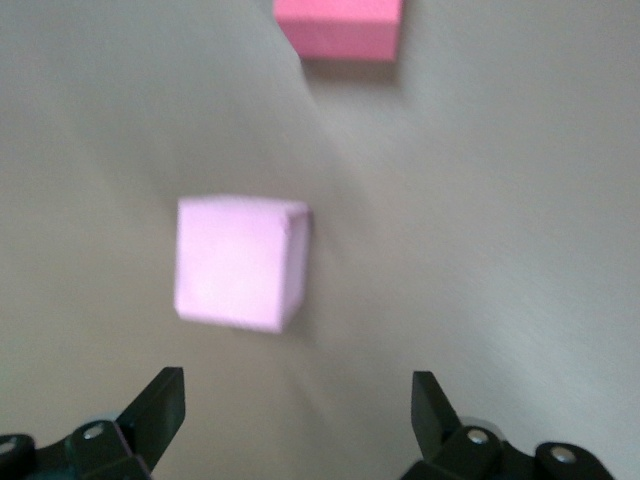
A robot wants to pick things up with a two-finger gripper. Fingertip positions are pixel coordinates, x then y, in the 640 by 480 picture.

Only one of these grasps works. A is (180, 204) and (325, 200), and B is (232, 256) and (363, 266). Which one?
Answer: A

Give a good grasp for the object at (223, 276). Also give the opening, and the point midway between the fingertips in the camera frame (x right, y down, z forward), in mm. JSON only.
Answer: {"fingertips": [[195, 181], [324, 251]], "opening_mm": 88, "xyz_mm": [-38, -17, 229]}

